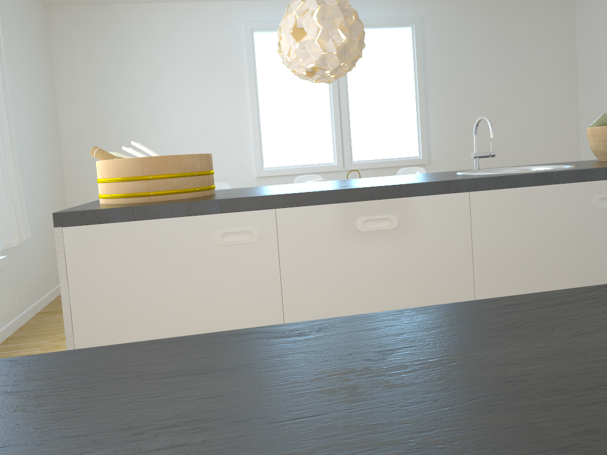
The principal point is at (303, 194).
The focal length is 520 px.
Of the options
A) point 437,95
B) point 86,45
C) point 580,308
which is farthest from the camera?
point 437,95

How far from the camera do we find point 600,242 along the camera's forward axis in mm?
1692

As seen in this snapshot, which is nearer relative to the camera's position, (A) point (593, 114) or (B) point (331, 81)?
(B) point (331, 81)

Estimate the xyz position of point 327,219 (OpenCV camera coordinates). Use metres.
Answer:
(0.07, 0.07, 1.54)

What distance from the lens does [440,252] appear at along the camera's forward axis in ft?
5.26

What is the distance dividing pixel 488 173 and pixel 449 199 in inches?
10.8

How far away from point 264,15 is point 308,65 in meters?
2.09

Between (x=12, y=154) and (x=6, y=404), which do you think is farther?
(x=12, y=154)

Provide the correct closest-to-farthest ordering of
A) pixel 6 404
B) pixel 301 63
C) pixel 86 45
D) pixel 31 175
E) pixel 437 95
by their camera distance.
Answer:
pixel 6 404, pixel 301 63, pixel 31 175, pixel 86 45, pixel 437 95

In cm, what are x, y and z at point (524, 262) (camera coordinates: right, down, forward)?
(70, 21, 165)

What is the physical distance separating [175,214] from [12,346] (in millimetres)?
2545

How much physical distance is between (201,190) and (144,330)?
1.52 feet

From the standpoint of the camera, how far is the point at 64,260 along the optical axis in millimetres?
1422

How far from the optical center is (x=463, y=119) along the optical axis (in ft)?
19.1

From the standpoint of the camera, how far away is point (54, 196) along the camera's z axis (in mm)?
4798

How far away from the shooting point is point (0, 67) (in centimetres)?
364

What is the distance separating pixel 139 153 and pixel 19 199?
7.64 feet

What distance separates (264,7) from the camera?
17.7 ft

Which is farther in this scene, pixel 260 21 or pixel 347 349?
pixel 260 21

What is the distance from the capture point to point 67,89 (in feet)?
16.8

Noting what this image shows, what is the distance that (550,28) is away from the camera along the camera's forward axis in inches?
234

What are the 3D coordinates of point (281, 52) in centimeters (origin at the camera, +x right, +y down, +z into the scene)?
(-16, -104, 384)

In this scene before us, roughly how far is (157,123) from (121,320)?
4.09 meters
